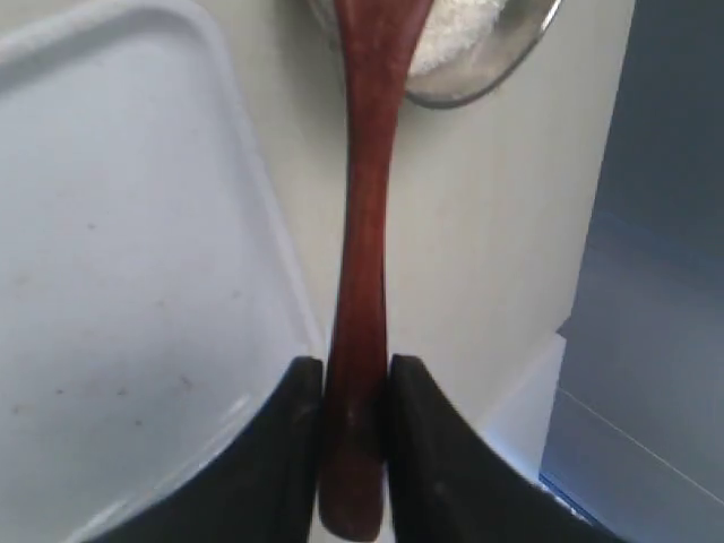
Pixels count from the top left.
The photo places the rice at pixel <463, 27> at a depth of 246 millimeters.
The photo places the bowl at pixel <500, 76> at a depth of 246 millimeters.
The photo places the spoon at pixel <364, 204> at a depth of 102 millimeters.
The photo places the spot at <423, 170> at a depth of 350 millimeters.
The photo places the spot at <653, 218> at a depth of 835 millimeters.
The photo places the spot at <515, 327> at a depth of 602 millimeters.
